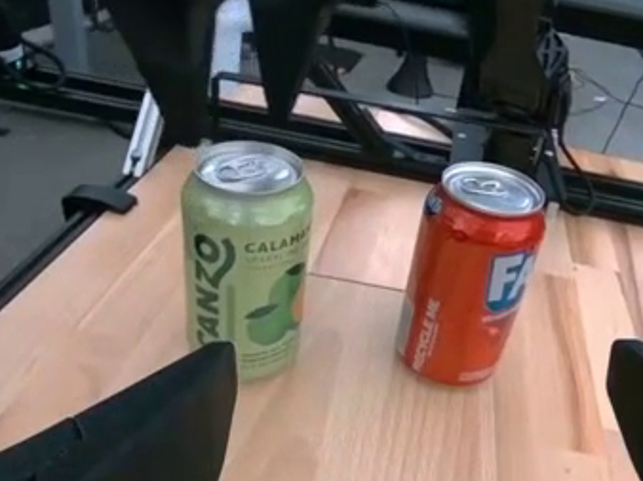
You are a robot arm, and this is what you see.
Going to the green can @ column 248, row 194 after the orange-red can @ column 484, row 217, would the gripper head left or right?
Answer:
Left
From the camera's view, which side of the green can @ column 248, row 194 faces away from the orange-red can @ column 484, row 217, right or left, so a sideways reach there won't hit the orange-red can @ column 484, row 217?
Answer:
Left
